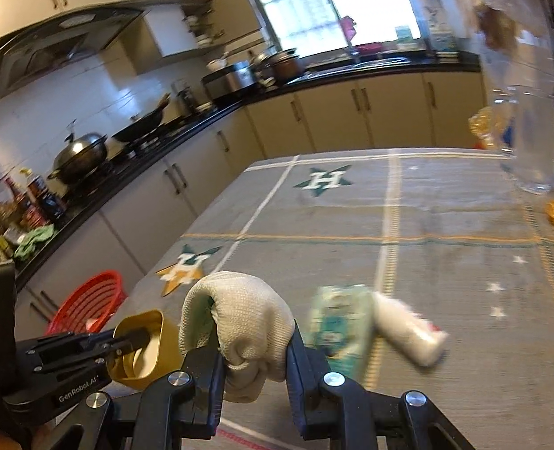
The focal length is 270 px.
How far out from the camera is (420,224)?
0.30 meters

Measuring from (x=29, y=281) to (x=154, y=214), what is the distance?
595 millimetres

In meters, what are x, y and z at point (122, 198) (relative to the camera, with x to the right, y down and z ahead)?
(-0.594, -0.116, 0.932)

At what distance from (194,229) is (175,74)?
1.87 m

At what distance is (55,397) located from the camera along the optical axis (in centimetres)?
9.7

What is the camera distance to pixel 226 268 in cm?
35.1

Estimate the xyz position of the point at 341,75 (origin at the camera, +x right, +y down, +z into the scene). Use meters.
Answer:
(0.360, -0.817, 1.291)

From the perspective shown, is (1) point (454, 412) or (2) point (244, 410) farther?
(2) point (244, 410)

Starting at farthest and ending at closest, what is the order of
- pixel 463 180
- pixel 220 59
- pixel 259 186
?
pixel 220 59, pixel 259 186, pixel 463 180

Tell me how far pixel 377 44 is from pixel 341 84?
0.61 metres

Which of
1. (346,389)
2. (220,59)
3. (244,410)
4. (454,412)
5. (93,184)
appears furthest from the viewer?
(220,59)

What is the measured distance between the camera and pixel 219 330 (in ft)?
0.31

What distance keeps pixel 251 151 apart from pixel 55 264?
130.1 centimetres

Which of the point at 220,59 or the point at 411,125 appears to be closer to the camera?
the point at 411,125

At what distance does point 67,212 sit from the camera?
85.7 centimetres

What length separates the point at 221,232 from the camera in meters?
0.43

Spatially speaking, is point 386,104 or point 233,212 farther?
point 386,104

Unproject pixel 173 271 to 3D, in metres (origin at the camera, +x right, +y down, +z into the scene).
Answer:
(-0.154, 0.068, 0.379)

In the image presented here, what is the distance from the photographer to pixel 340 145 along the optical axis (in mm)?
1552

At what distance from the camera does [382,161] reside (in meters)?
0.46

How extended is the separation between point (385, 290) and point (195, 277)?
9.63 inches

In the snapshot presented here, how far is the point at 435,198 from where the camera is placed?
335 millimetres

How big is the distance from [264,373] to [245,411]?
0.422 ft
